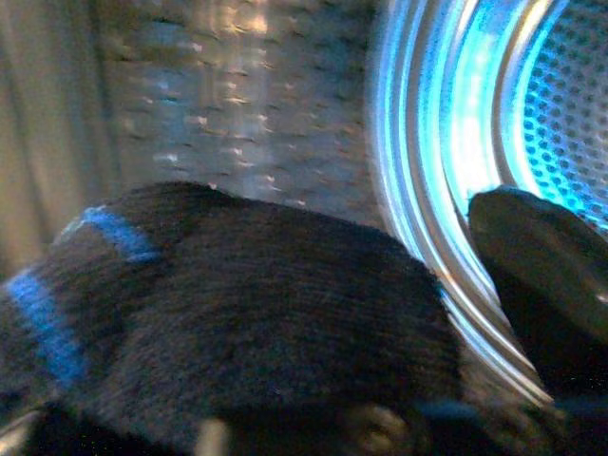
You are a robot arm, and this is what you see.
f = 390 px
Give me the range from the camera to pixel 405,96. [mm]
407 mm.
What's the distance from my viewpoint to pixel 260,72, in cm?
34.4 cm.
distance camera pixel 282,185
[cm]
38.1 cm.
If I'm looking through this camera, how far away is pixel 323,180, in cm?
40.7 cm.
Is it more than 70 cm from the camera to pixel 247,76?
No.
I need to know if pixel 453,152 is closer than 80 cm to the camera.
Yes.
